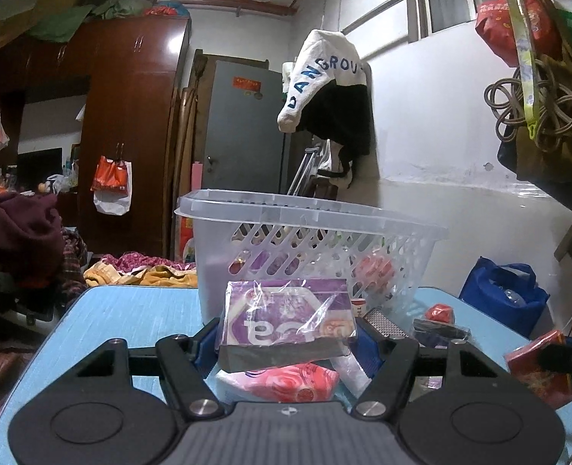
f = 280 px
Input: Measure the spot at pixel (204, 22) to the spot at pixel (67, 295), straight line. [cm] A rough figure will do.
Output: 307
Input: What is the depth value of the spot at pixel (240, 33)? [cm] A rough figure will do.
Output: 254
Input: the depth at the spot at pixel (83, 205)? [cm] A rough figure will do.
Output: 194
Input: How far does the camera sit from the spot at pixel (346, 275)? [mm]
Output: 269
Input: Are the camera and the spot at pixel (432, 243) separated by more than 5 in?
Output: yep
